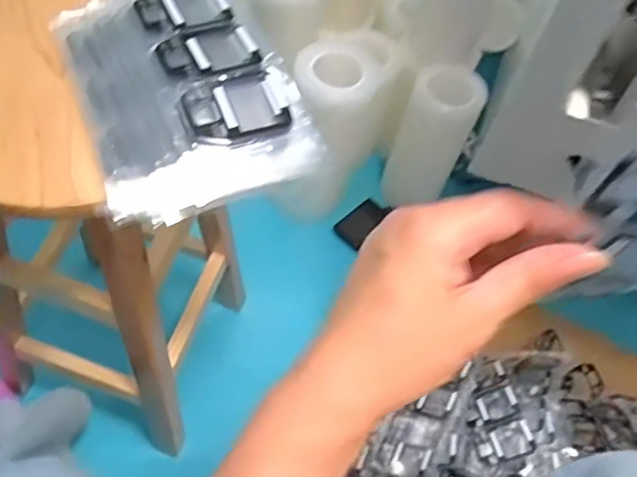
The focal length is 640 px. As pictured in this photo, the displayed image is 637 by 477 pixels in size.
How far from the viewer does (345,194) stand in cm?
124.4

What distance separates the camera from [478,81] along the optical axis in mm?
1044

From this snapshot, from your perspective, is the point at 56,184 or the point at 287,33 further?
the point at 287,33

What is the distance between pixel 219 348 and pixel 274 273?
17.5 cm

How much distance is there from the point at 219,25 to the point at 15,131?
0.191 meters

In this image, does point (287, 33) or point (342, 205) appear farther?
point (342, 205)

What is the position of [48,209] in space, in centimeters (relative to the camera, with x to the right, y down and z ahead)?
(-20.5, -2.2, 47.0)

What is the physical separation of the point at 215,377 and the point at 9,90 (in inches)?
25.77

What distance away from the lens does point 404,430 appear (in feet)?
3.158

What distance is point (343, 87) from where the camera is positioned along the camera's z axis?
1012mm

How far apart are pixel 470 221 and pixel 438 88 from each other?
2.669ft

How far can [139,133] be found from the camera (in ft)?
1.583

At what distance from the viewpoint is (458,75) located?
1039 mm

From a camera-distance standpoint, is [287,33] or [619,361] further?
[619,361]

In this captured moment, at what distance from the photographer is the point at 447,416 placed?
3.135ft

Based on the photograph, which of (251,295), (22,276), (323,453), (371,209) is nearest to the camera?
(323,453)

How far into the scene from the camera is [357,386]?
271mm

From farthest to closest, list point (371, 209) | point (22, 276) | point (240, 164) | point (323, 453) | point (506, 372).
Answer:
point (371, 209) > point (506, 372) > point (22, 276) > point (240, 164) > point (323, 453)

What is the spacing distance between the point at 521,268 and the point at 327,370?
9.3 centimetres

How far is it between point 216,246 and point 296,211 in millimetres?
285

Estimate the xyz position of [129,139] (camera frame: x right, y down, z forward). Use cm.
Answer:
(-14.6, -7.7, 48.5)

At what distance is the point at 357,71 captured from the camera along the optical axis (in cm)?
101.3

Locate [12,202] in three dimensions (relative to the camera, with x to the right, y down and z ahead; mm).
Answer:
(-232, -27, 466)
